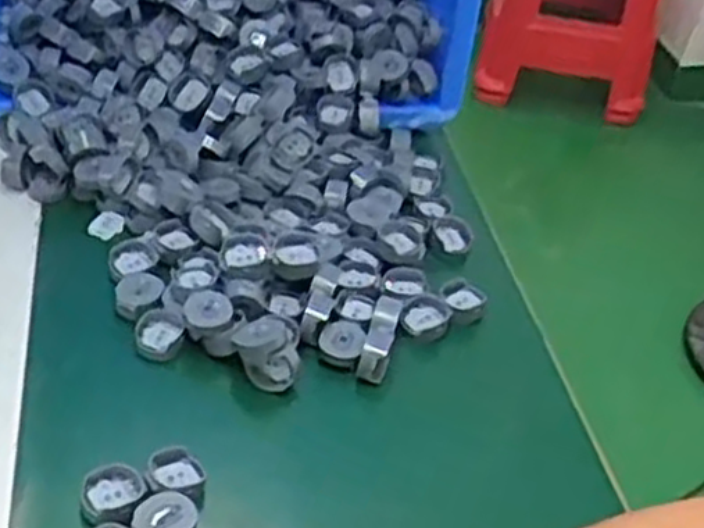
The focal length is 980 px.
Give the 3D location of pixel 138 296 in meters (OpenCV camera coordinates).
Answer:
(-0.119, 0.018, 0.538)

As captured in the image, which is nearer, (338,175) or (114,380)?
(114,380)

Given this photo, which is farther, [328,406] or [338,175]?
[338,175]

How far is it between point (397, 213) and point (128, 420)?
0.240 metres

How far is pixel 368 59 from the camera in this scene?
70.9 cm

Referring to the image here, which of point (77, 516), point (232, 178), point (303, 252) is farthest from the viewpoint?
point (232, 178)

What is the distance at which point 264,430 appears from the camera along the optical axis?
1.616ft

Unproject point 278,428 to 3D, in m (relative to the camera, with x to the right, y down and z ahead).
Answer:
(-0.038, 0.083, 0.493)

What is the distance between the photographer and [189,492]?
0.445 m

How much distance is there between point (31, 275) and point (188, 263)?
92 millimetres

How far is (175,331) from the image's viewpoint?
52.8cm

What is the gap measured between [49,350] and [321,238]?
18.5 centimetres

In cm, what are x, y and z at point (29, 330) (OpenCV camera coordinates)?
(-17.5, 3.6, 52.2)

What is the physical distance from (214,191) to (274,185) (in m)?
0.040

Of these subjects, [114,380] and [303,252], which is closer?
[114,380]

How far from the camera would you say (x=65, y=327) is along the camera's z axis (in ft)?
1.726

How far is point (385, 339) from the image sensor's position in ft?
1.749

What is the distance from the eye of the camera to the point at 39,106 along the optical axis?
25.87 inches

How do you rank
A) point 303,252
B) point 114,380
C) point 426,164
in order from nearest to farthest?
1. point 114,380
2. point 303,252
3. point 426,164

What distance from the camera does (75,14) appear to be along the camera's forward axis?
0.693 meters

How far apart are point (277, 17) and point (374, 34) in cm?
7.2

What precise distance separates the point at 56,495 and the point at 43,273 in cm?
16.4

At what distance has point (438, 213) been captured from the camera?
65.5 cm
